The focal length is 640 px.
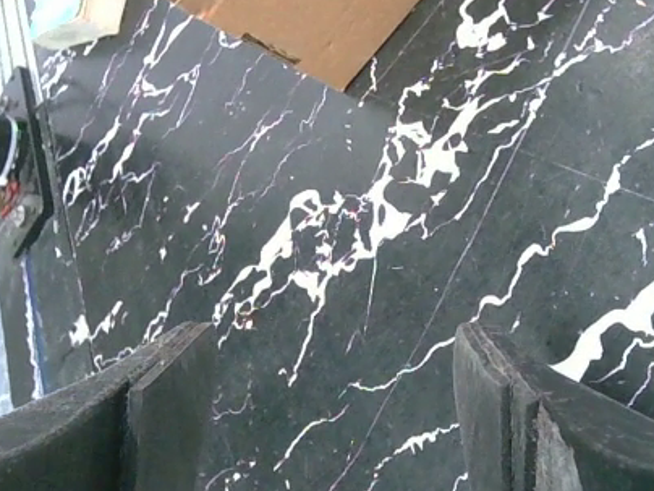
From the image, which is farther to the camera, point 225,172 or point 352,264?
point 225,172

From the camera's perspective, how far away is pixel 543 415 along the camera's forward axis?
91 mm

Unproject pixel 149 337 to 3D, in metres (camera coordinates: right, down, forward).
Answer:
(-0.105, 0.055, 0.384)

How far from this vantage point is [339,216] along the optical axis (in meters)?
0.289

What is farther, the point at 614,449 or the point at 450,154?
the point at 450,154

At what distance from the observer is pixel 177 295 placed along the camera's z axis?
0.371 metres

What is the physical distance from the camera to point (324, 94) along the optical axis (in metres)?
0.311

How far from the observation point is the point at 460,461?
22.3 cm

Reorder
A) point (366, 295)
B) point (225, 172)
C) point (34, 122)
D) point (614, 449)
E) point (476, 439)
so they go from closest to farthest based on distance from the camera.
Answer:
point (614, 449) → point (476, 439) → point (366, 295) → point (225, 172) → point (34, 122)

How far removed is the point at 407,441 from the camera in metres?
0.240

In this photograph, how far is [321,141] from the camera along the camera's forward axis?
1.006 feet

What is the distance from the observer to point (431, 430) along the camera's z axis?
0.233 meters

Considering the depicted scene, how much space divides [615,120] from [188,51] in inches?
11.37

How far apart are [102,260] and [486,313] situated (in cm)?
30.4

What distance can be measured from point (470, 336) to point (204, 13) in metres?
0.168

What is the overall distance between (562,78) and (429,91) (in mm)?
59

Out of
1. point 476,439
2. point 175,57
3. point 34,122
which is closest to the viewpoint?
point 476,439

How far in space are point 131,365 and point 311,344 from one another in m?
0.172

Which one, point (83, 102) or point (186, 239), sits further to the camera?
point (83, 102)

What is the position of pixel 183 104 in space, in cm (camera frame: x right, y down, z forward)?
(-8.9, -8.8, 40.6)

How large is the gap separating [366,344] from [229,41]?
21.3 cm

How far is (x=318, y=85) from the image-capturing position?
1.038 ft

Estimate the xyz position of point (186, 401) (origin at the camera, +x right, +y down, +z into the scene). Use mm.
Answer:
(-28, 31, 127)
